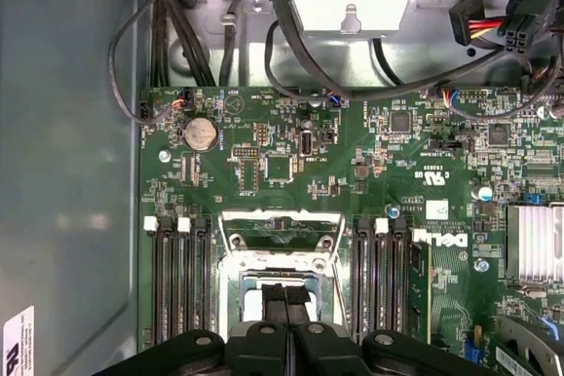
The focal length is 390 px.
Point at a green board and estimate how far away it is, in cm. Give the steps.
Pixel: (404, 154)
Opposite edges: (140, 218), (506, 229)
Size in pixels = √((506 - 140)² + (229 - 218)²) = 366 px
Physical size ≈ 21.9 cm
Distance = focal length × physical size / size in pixels = 390 × 21.9 / 366 = 23.3 cm
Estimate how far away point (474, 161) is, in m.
0.231
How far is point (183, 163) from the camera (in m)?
0.244
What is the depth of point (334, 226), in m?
0.237
